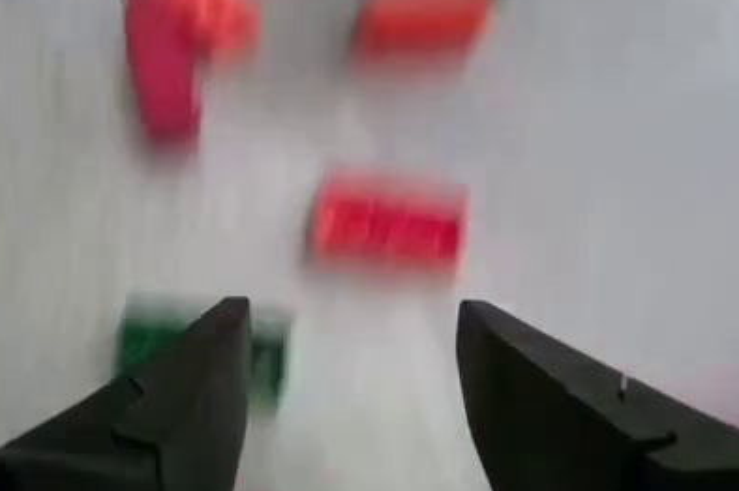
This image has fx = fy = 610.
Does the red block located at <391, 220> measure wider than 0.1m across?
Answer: No.
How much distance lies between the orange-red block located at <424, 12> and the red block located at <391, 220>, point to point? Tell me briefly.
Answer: I'd say 0.105m.
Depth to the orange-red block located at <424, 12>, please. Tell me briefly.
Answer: It's roughly 0.288m from the lens.
